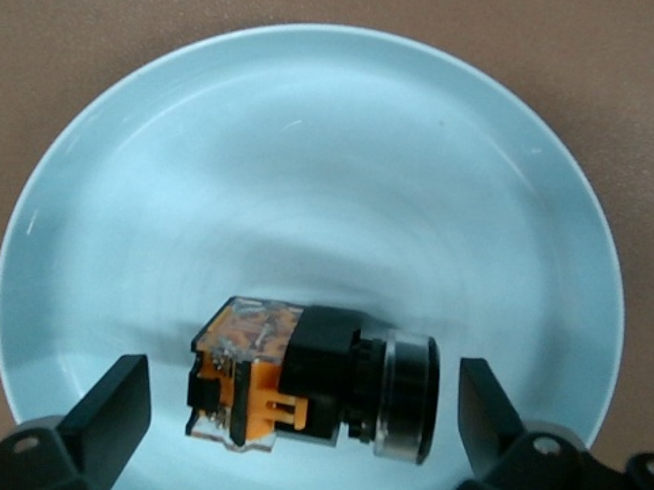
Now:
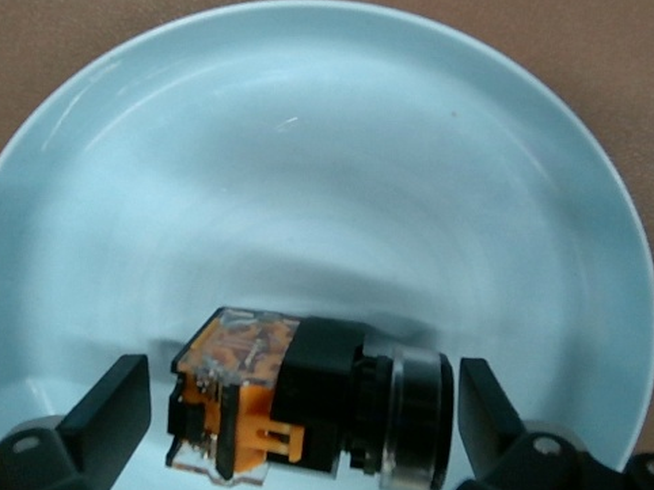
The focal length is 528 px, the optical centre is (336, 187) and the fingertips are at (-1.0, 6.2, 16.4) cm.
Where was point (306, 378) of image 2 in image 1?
[309, 357]
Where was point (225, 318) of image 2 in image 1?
[237, 306]
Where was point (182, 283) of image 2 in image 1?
[198, 274]
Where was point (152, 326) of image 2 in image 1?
[171, 311]
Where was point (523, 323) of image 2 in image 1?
[504, 311]
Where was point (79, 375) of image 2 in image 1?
[105, 352]
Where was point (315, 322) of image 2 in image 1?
[317, 310]
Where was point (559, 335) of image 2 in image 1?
[537, 323]
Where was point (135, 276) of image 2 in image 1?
[155, 267]
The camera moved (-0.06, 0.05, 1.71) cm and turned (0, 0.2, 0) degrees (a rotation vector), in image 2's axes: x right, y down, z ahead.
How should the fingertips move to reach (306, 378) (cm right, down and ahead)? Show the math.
Match in image 1: (309, 357)
Lens distortion: small
Without the rotation = (309, 357) rotated by (0, -0.2, 0) degrees = (307, 357)
Shift in y = 357 − 378 = -21 px
Pixels from centre = 357 − 187 = 170 px
Depth = (focal length × move down − pixels from centre × move ahead) ÷ shift = (528 × 0.05 − 170 × 1.71) ÷ (-21) = (26.4 − 290.7) ÷ (-21) = -264.3 ÷ (-21) = 12.6 cm
Right of the camera = (x − centre x) × depth ÷ focal length = (306 − 336) × 12.6 ÷ 528 = -0.7 cm
Down from the camera = (y − centre y) × depth ÷ focal length = (378 − 187) × 12.6 ÷ 528 = 4.6 cm
Offset = (right, down, depth) − fingertips = (-0.7, 4.6, 12.6) − (-1.0, 6.2, 16.4) = (0.3, -1.6, -3.8) cm
Between the fingers? no
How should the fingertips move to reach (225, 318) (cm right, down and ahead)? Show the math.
Match in image 1: (237, 306)
Lens distortion: small
Without the rotation = (237, 306) rotated by (0, -0.2, 0) degrees = (235, 306)
Shift in y = 306 − 318 = -12 px
Pixels from centre = 306 − 187 = 119 px
Depth = (focal length × move down − pixels from centre × move ahead) ÷ shift = (528 × 0.05 − 119 × 1.71) ÷ (-12) = (26.4 − 203.49) ÷ (-12) = -177.09 ÷ (-12) = 14.8 cm
Right of the camera = (x − centre x) × depth ÷ focal length = (225 − 336) × 14.8 ÷ 528 = -3.1 cm
Down from the camera = (y − centre y) × depth ÷ focal length = (318 − 187) × 14.8 ÷ 528 = 3.7 cm
Offset = (right, down, depth) − fingertips = (-3.1, 3.7, 14.8) − (-1.0, 6.2, 16.4) = (-2.1, -2.5, -1.6) cm
Between the fingers? no
